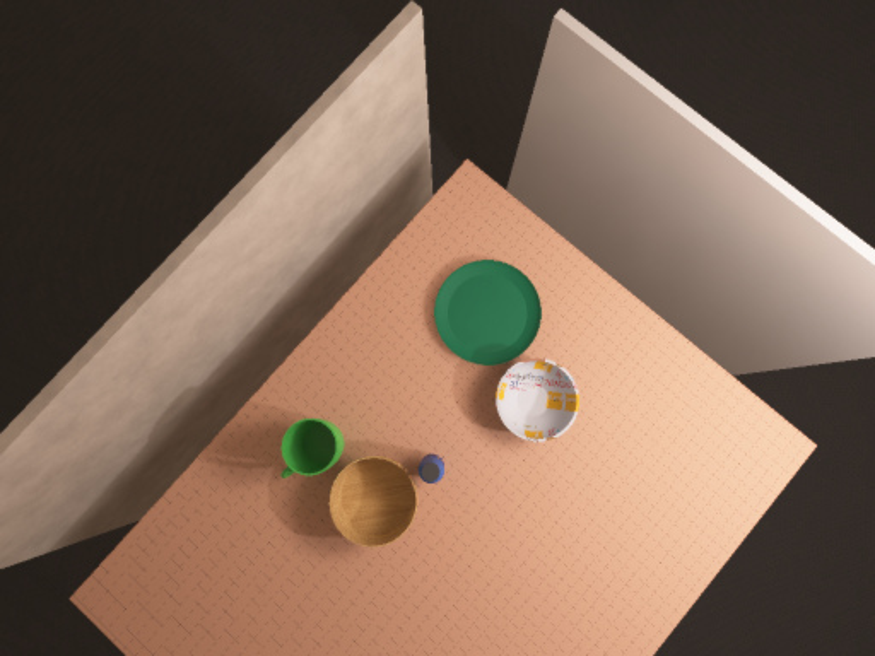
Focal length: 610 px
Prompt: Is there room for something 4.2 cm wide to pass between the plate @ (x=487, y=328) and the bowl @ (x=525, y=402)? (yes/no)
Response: No.

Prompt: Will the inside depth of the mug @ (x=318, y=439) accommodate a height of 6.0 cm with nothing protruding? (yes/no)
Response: Yes.

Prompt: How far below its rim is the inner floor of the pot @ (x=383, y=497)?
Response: 6.8 cm.

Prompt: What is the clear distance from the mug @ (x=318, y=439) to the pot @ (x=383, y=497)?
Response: 1.8 cm.

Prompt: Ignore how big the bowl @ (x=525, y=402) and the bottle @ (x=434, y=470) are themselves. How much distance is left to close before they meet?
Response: 12.7 cm.

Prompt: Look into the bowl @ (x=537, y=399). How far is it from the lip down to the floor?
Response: 5.9 cm.

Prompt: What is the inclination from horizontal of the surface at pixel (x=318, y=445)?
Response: 0°.

